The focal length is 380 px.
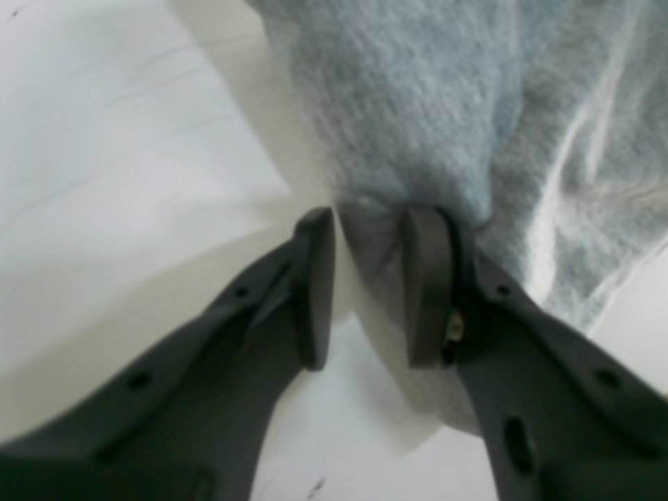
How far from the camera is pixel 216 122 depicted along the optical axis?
115 mm

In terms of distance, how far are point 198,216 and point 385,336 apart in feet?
0.23

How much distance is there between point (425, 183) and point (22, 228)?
0.11 meters

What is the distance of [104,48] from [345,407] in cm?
12.7

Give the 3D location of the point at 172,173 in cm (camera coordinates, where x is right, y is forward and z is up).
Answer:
(-4.5, 11.3, 2.2)

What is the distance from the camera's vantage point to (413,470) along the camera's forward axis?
0.450 ft

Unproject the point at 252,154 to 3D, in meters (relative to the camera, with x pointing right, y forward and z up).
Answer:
(-0.024, 0.118, 0.029)

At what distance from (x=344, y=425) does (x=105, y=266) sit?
0.289ft

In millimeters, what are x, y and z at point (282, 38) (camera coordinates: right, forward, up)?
(-14, 107, 59)

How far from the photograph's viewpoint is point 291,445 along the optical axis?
125 millimetres

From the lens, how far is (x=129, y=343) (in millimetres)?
112

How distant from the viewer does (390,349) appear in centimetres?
13.3

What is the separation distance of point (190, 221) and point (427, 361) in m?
0.08

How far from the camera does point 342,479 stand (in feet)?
0.43

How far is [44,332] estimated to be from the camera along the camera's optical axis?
4.23 inches

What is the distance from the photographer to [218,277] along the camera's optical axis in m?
0.12

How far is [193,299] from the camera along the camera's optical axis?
0.12 meters
